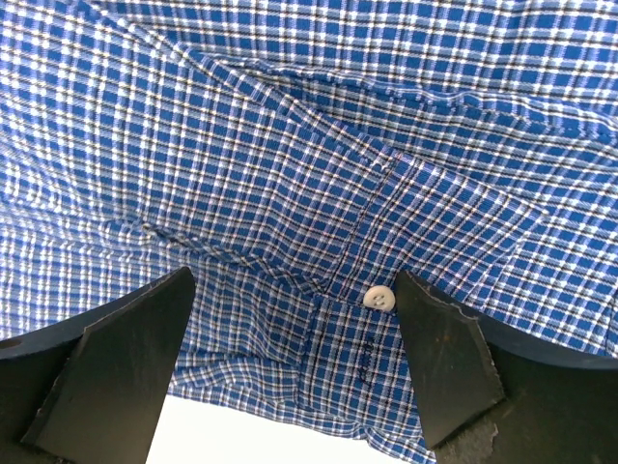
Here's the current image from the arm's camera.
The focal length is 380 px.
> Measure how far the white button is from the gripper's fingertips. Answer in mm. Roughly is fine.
34 mm
